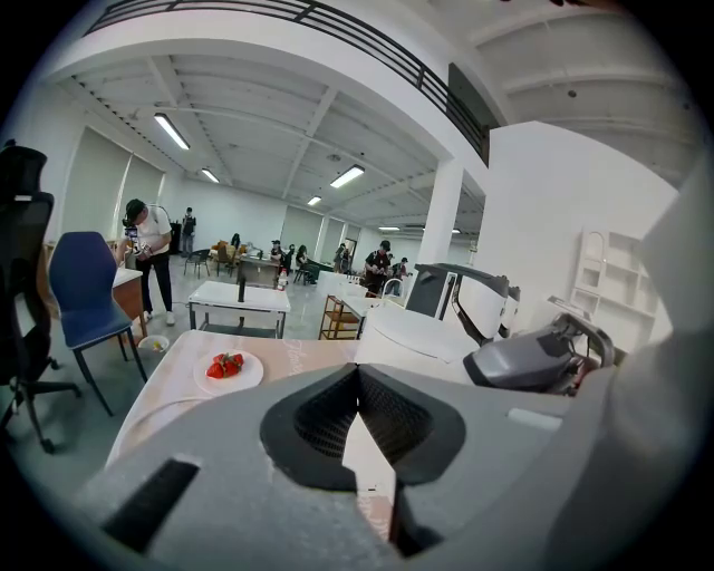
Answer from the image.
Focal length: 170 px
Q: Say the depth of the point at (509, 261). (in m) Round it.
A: 1.8 m
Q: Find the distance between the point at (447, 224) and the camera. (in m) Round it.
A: 1.7 m
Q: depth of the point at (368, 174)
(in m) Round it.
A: 3.1 m
